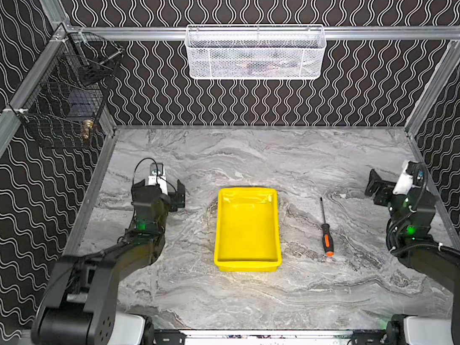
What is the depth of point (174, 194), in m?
0.826
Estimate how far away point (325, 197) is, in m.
1.035
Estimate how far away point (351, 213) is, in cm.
100.1
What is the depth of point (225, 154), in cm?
114.9
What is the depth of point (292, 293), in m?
0.847
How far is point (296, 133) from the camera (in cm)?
121.3
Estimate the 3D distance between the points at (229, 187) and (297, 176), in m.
0.237
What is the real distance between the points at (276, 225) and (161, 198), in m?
0.342
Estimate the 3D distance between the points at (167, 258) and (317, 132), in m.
0.712
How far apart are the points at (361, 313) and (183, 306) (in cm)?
46.3
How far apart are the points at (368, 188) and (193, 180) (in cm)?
56.2
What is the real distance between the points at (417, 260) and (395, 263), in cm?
29.2
